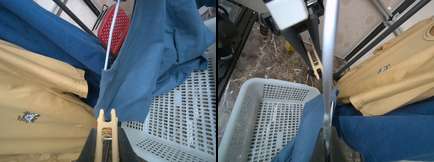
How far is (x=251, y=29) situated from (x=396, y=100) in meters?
0.664

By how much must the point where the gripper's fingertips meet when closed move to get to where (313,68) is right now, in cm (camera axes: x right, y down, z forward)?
(-2.6, -7.2, 8.5)

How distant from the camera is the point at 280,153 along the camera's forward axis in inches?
12.21

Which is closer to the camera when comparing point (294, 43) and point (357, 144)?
point (294, 43)

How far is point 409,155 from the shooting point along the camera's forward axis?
0.134 meters

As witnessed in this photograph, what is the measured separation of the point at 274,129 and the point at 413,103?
0.428 meters

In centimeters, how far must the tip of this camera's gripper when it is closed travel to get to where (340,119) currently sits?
12.9

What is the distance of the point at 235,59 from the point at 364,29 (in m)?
0.768

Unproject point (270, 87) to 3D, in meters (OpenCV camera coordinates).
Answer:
(-0.196, 0.021, 0.324)

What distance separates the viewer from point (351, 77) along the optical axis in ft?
1.624

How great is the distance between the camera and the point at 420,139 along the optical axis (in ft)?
0.401

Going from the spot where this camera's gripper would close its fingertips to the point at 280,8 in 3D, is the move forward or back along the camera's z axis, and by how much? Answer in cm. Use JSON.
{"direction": "back", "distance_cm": 2.0}

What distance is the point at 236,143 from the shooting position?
23.8 centimetres

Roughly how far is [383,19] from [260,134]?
35.39 inches

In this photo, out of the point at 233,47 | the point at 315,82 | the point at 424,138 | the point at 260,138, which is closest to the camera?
the point at 424,138

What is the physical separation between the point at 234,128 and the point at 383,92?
364mm

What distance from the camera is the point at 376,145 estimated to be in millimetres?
161

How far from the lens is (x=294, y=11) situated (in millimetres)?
79

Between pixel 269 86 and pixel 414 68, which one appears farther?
pixel 269 86

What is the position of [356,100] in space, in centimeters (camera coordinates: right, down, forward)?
(8.2, 4.9, 23.9)

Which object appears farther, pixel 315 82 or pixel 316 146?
pixel 315 82

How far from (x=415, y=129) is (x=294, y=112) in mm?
402

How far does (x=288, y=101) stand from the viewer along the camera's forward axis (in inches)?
16.00

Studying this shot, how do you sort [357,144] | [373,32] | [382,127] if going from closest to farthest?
[382,127] → [357,144] → [373,32]

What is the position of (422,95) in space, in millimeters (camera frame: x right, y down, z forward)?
(177, 25, 162)

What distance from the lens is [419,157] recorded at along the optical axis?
12.8 centimetres

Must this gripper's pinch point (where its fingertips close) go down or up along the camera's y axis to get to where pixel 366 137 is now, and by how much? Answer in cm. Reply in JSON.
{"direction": "down", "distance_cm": 4.9}
